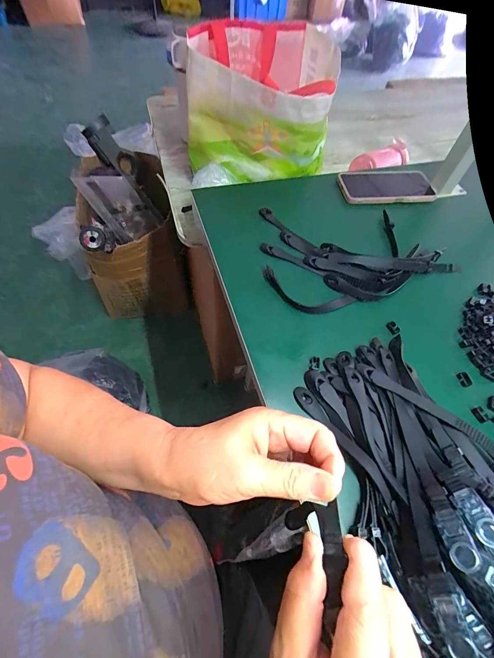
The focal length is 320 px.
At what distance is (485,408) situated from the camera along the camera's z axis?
361mm

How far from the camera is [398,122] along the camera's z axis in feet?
3.16

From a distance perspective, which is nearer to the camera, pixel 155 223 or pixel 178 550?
pixel 178 550

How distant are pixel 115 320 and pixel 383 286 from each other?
109.7cm

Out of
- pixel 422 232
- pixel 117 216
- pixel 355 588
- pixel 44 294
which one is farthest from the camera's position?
pixel 44 294

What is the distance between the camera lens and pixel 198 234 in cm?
62.0

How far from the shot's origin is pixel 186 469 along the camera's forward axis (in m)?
0.22

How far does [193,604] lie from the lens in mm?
305

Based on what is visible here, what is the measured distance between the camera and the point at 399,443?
0.31 meters

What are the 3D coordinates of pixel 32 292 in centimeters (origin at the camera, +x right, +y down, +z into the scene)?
(-95.1, -16.4, 141.4)

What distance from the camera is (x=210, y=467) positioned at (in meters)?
0.21

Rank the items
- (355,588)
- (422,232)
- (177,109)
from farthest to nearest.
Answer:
(177,109)
(422,232)
(355,588)

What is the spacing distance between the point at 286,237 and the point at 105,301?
0.91m

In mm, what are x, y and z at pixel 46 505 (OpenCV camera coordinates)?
(-125, 110, 199)

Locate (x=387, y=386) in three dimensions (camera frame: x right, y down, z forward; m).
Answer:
(0.152, 0.063, 0.346)

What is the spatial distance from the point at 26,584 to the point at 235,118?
640 mm

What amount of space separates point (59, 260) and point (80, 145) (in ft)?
3.06

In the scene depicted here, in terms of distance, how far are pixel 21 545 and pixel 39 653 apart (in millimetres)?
51

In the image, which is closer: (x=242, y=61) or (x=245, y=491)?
(x=245, y=491)

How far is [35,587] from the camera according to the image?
17.1 cm

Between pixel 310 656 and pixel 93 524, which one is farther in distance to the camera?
pixel 93 524

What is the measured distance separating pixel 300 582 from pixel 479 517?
0.16 meters

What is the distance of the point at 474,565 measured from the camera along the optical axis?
8.93 inches
